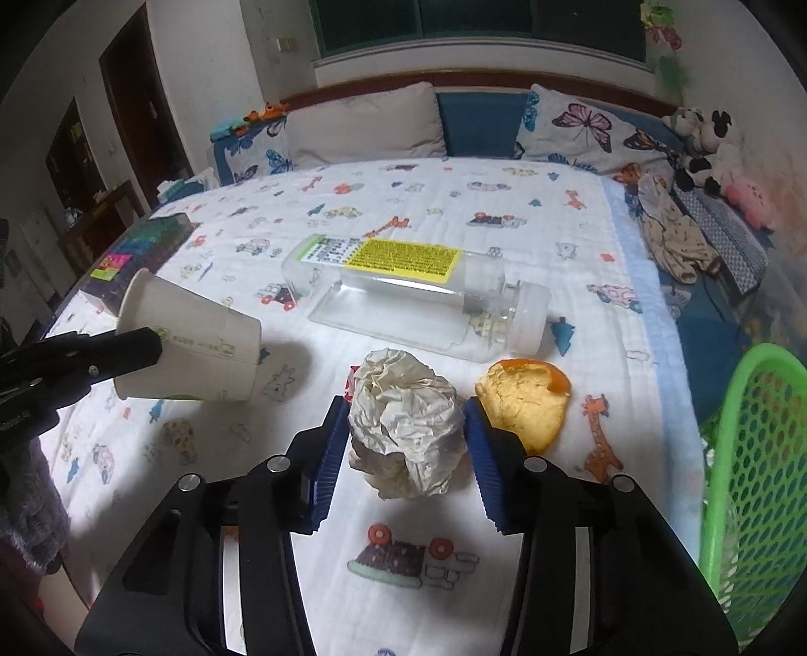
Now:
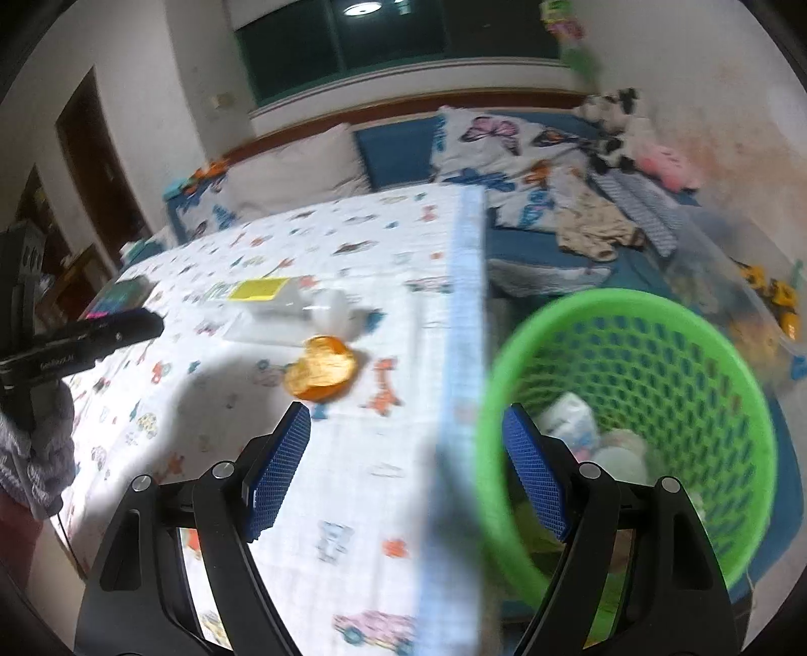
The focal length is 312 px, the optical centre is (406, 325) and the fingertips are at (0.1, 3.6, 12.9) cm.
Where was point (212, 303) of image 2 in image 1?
[304, 264]
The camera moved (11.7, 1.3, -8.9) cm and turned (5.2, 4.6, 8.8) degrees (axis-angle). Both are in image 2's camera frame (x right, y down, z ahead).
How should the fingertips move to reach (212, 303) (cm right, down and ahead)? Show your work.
In image 1: (304, 264)
Lens distortion: too large to triangulate
Depth: about 26.8 cm
Right of the camera: about -19.4 cm
Down from the camera: about -2.3 cm
Offset = (right, down, depth) - fingertips = (-19.4, -2.3, 26.8) - (0.1, 3.6, 12.9) = (-19.5, -5.9, 13.9) cm
Is that point where the fingertips would close? no
